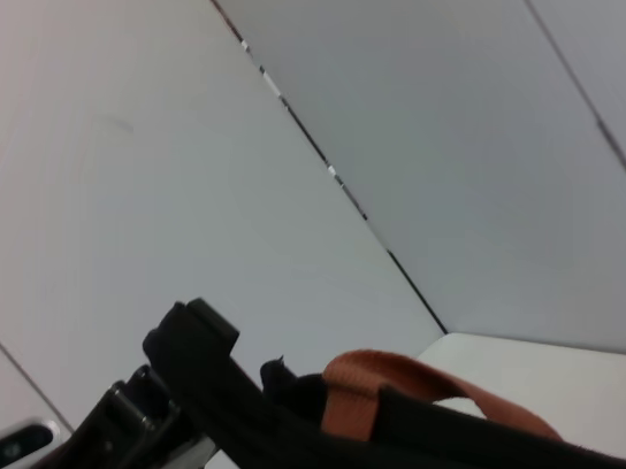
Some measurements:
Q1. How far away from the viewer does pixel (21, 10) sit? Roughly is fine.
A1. About 0.71m

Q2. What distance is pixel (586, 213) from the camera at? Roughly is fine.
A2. About 0.52m

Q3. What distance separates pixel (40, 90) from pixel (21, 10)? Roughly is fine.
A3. About 0.08m

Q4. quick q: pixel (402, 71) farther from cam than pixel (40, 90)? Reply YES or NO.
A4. NO

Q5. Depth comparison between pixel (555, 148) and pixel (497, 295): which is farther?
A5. Pixel (497, 295)

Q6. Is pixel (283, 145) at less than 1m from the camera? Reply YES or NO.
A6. YES

